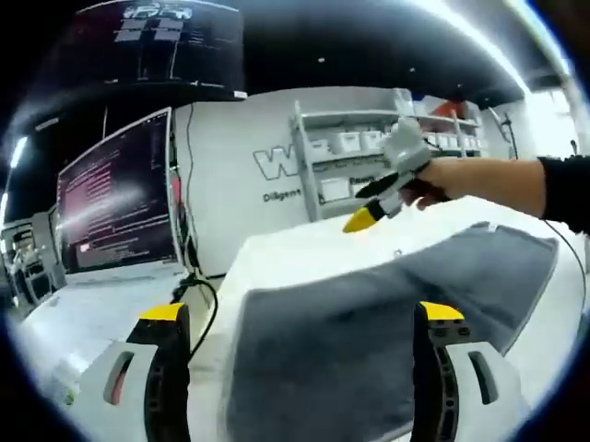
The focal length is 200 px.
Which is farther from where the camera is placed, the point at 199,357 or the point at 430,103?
the point at 430,103

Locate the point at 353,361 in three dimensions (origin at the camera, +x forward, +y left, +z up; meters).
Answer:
(0.183, -0.066, -0.167)

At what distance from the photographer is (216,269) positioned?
2521 millimetres

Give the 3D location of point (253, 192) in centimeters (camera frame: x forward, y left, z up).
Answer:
(262.2, 61.5, 37.7)

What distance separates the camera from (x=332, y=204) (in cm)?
233.5

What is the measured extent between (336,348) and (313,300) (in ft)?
0.438

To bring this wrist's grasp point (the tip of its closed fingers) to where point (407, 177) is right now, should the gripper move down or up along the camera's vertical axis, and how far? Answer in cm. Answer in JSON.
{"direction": "up", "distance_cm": 11.2}

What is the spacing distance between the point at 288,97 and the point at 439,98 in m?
3.597

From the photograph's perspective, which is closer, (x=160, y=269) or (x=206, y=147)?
(x=160, y=269)

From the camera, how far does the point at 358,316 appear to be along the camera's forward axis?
26.8cm

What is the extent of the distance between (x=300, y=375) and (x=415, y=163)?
12.42 inches

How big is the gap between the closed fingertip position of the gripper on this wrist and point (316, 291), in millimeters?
271

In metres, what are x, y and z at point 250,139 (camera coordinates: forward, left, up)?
(2.538, 0.670, 1.133)

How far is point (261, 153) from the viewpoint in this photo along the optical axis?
2.597m

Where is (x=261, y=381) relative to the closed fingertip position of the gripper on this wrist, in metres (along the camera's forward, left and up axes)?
(0.049, 0.041, -0.141)

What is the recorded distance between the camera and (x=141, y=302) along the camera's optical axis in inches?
5.94

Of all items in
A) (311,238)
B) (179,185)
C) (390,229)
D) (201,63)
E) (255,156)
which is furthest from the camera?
(255,156)

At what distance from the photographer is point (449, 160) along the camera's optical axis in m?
0.218

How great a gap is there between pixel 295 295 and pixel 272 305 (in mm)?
52

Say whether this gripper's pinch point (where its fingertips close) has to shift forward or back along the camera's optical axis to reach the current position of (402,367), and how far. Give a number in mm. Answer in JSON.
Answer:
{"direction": "forward", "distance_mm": 25}

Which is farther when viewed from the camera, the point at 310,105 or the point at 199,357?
the point at 310,105

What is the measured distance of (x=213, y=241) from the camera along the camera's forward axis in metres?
2.489

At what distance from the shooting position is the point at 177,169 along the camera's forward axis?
2257 millimetres

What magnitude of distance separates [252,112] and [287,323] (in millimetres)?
2876

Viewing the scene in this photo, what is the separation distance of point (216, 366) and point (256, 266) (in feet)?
1.289

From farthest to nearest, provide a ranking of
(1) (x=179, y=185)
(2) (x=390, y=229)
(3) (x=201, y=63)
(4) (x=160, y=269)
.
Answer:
1. (1) (x=179, y=185)
2. (2) (x=390, y=229)
3. (3) (x=201, y=63)
4. (4) (x=160, y=269)

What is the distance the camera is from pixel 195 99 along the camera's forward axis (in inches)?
11.76
